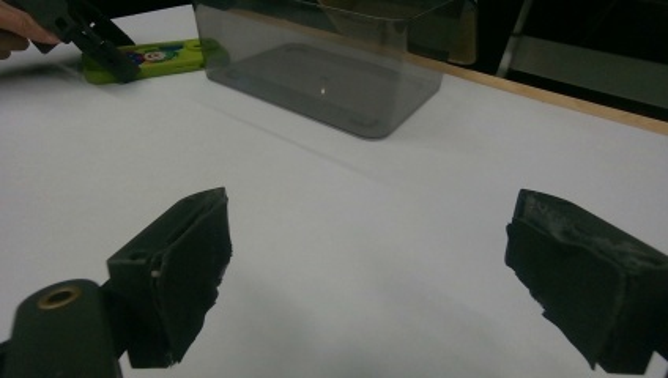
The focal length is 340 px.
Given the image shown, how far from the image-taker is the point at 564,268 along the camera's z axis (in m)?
0.072

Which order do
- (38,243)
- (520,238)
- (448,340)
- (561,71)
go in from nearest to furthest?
(520,238) → (448,340) → (38,243) → (561,71)

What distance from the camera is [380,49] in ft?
0.814

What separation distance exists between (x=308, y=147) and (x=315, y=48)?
8.0 cm

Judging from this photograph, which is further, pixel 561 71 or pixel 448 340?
pixel 561 71

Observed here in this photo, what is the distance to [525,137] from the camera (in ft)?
1.042

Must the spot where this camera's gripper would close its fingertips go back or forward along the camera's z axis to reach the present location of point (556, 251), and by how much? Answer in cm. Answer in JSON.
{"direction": "back", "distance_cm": 3.9}

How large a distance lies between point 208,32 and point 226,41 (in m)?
0.024

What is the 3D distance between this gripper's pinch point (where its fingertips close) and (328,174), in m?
0.147

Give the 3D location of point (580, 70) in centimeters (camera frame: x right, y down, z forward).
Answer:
(103.6, -49.6, 142.4)

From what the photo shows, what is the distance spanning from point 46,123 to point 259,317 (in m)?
0.269

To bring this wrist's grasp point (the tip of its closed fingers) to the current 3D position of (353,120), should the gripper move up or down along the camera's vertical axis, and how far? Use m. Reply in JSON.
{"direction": "up", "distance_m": 0.064}

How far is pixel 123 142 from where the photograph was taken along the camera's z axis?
0.902 feet

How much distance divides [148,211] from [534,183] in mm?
279

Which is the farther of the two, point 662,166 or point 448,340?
point 662,166

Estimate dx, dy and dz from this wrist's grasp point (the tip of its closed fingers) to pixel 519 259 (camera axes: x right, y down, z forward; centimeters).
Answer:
(3.8, 1.1, -2.6)

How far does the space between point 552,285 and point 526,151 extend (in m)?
0.259

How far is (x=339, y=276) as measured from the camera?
0.189 meters

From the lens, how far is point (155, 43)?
0.420 m

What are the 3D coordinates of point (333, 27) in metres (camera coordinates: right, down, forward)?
(0.000, -0.121, 0.258)

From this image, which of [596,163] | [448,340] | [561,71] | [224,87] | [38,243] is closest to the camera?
[448,340]

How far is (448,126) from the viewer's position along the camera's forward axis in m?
0.325

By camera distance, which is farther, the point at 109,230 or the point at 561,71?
the point at 561,71

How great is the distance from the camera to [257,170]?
25.6 cm

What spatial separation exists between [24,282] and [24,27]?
0.270 m

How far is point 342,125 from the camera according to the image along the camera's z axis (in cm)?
29.9

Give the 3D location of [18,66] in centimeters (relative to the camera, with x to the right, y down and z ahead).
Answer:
(-34.5, -13.3, 37.2)
